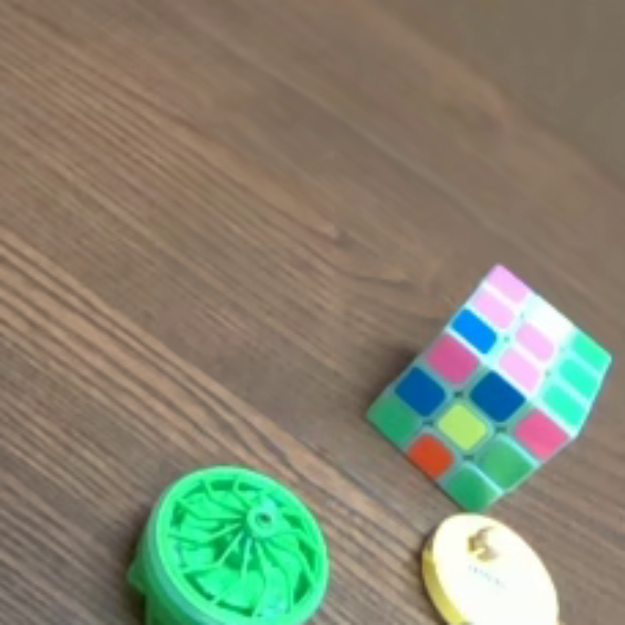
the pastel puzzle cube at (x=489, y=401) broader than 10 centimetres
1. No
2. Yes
1. No
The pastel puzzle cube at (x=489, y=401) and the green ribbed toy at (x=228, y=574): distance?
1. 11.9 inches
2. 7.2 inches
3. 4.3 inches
3. 4.3 inches
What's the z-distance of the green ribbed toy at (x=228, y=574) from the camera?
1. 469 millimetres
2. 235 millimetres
2. 235 millimetres
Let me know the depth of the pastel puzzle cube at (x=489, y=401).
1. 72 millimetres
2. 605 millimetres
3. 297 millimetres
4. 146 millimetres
3. 297 millimetres
